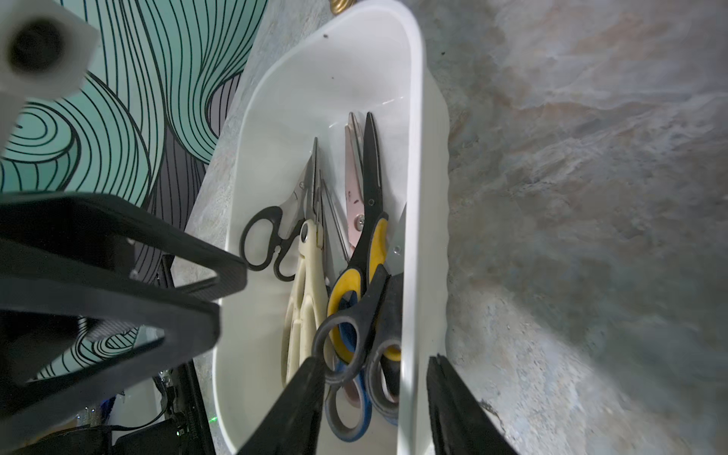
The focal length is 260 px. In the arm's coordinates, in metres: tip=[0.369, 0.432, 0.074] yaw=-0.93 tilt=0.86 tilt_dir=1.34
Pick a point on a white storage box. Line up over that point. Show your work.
White storage box: at (357, 68)
Where the gripper would land: (445, 331)
Offset right in the image ≈ -0.043 m
Offset up in the image ≈ 0.164 m
Image right, in the arm's axes = (cos(yaw), sin(yaw)) = (cos(-0.93), sin(-0.93)) = (0.598, -0.802)
Image up, in the arm's axes = (-sin(yaw), cos(yaw)) = (0.802, 0.598)
Move = offset right × image right + offset up × image up = -0.043 × (0.598, -0.802) + 0.164 × (0.802, 0.598) = (0.106, 0.133) m
Goal = tip + move = (0.369, 0.432) + (0.106, 0.133) = (0.475, 0.565) m
Distance to move = √(0.106² + 0.133²) = 0.170 m
Lined up before moving (within 0.02 m)? 0.170 ≥ 0.02, so no
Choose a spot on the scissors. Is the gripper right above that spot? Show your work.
Scissors: at (286, 215)
Where the gripper would land: (445, 331)
Offset right in the image ≈ -0.131 m
Offset up in the image ≈ 0.078 m
Image right, in the arm's axes = (cos(yaw), sin(yaw)) = (cos(-0.93), sin(-0.93)) = (0.598, -0.802)
Image up, in the arm's axes = (-sin(yaw), cos(yaw)) = (0.802, 0.598)
Move = offset right × image right + offset up × image up = -0.131 × (0.598, -0.802) + 0.078 × (0.802, 0.598) = (-0.016, 0.152) m
Goal = tip + move = (0.369, 0.432) + (-0.016, 0.152) = (0.353, 0.584) m
Distance to move = √((-0.016)² + 0.152²) = 0.153 m
Lined up (within 0.02 m)? 0.153 ≥ 0.02, so no
